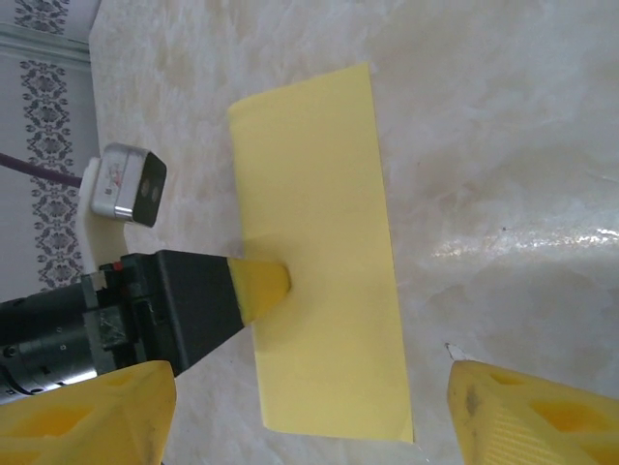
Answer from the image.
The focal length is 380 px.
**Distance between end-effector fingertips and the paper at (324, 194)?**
14.9 cm.

